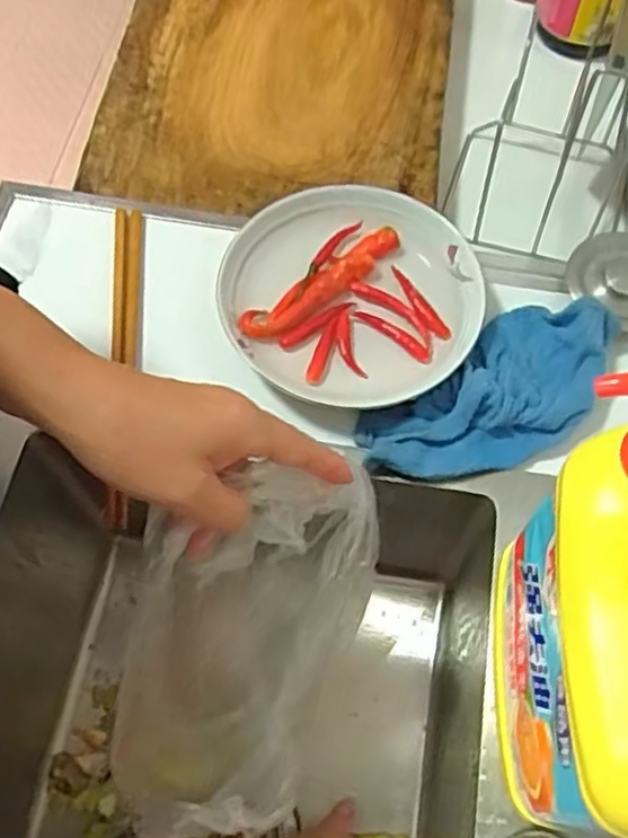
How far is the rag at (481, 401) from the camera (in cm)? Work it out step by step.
Endpoints: (374, 474), (605, 308)
Real size ≈ 18.8 cm
Apparent size = √((605 − 374)² + (474 − 308)²) = 284 px
Focal length ≈ 760 px
Distance = focal length × real size / apparent size = 760 × 18.8 / 284 = 50.3 cm
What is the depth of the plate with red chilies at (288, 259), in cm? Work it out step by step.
Endpoints: (216, 296), (486, 296)
Real size ≈ 18.5 cm
Apparent size = 486 − 216 = 270 px
Distance = focal length × real size / apparent size = 760 × 18.5 / 270 = 52.1 cm
